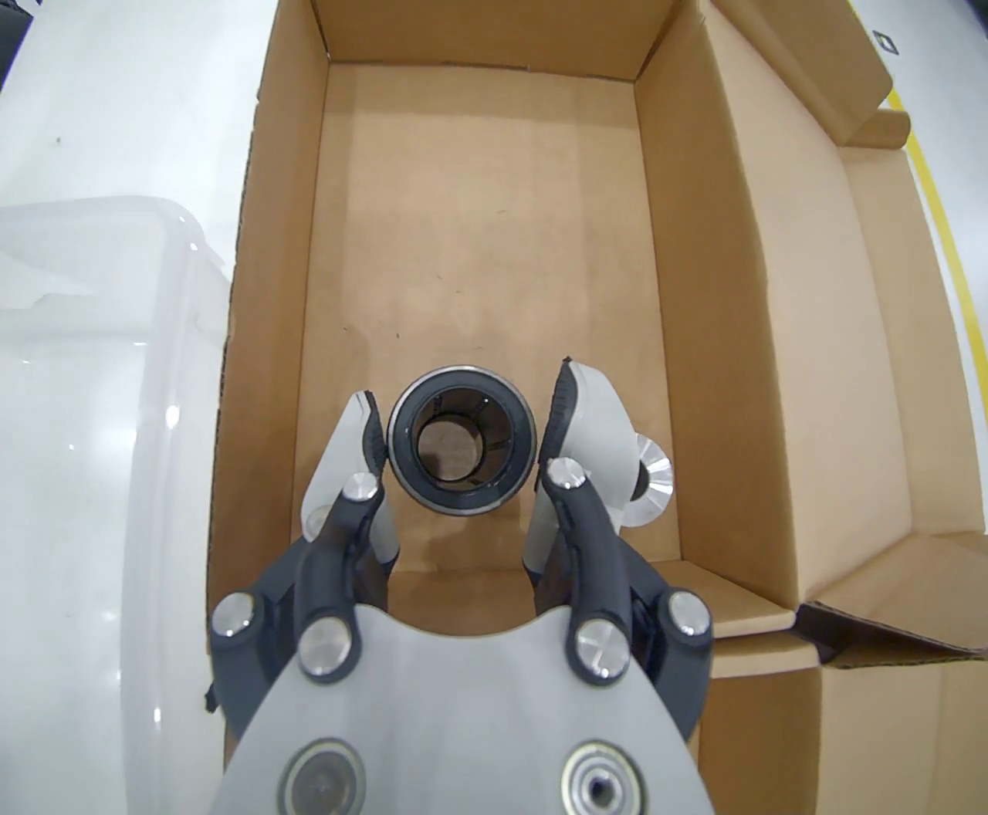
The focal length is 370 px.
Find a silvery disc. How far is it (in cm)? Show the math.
Position in the image: (654, 478)
Edge pixels: (643, 526), (657, 444)
Apparent span = √((657 - 643)² + (526 - 444)²) = 83 px
Actual span ≈ 3.3 cm
Distance from the camera = focal length · actual span / apparent span = 370 · 3.3 / 83 = 14.7 cm
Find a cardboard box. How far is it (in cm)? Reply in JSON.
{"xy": [479, 192], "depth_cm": 21.7}
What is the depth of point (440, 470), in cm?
18.1
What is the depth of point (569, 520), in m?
0.080
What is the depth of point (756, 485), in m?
0.151
